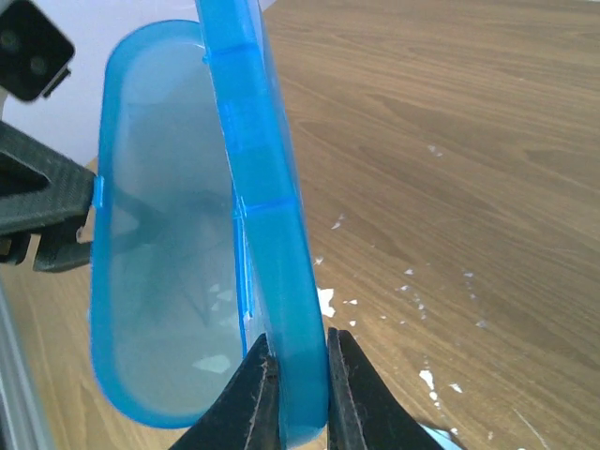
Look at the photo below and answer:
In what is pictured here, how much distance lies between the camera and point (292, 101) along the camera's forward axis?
48.7 cm

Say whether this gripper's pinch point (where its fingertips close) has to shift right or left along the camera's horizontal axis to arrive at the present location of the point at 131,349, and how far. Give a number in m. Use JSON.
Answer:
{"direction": "left", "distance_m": 0.063}

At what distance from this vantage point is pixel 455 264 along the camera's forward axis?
11.57 inches

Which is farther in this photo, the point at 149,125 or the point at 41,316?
the point at 41,316

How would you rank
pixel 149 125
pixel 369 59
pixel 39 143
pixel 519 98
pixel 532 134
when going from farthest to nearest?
pixel 369 59 > pixel 519 98 > pixel 532 134 > pixel 149 125 > pixel 39 143

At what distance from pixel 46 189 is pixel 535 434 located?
28.7 cm

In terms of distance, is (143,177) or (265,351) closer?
(265,351)

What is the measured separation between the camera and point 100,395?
34.0 cm

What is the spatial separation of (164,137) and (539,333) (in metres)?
0.264

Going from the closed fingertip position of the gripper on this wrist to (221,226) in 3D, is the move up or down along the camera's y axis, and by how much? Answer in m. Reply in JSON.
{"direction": "up", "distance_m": 0.033}

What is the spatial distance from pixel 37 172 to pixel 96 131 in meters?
0.551

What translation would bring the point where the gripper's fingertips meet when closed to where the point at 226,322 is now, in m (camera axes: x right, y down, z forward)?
(-0.029, 0.004, 0.044)

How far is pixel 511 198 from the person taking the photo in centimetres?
30.8

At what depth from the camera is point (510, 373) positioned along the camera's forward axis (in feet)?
0.791

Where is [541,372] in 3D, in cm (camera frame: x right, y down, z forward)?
(15.6, 9.5, 23.6)

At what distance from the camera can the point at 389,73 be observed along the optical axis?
452mm

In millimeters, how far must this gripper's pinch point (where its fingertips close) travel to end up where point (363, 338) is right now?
205

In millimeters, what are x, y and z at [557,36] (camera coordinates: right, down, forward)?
(276, -205, 391)

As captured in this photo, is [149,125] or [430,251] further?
[430,251]

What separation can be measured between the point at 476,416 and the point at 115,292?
23.0 centimetres

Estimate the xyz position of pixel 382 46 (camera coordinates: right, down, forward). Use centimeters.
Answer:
(10.8, -24.1, 48.8)

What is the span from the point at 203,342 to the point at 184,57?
12.4 centimetres

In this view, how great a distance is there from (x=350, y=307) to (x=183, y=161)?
19.8cm

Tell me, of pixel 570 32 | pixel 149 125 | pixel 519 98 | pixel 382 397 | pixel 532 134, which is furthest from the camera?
pixel 570 32

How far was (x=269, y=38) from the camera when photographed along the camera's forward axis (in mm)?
605

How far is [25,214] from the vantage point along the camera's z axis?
0.420 feet

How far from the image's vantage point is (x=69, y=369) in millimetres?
368
